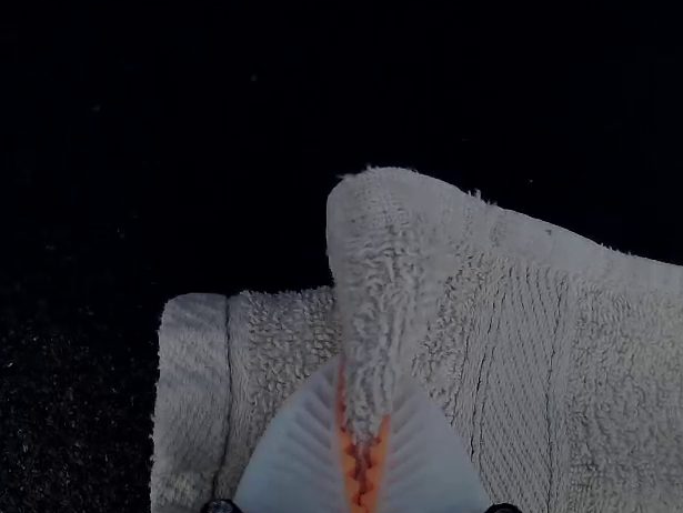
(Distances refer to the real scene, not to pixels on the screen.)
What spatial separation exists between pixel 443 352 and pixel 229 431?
0.050m

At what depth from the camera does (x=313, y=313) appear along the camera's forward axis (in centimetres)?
13.4

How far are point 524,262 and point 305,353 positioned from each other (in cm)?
5.6

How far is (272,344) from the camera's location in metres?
0.130

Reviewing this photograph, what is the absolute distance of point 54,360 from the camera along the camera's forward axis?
0.425 ft

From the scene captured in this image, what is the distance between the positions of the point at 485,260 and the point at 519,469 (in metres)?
0.050

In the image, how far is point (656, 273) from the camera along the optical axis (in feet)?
0.485

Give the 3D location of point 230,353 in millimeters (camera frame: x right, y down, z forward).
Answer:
(-24, 21, 128)

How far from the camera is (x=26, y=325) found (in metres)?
0.130

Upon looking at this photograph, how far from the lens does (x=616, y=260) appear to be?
0.481 ft

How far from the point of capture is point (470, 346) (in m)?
0.134

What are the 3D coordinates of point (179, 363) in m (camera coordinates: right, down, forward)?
(-0.036, 0.023, 0.128)

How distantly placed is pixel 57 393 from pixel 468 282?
10.2 centimetres

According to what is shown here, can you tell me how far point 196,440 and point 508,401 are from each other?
71 millimetres

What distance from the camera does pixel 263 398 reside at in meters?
0.126

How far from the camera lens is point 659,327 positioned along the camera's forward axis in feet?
0.463

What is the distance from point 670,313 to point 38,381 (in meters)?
0.164

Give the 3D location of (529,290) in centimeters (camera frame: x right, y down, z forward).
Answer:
(4.5, 0.8, 14.0)
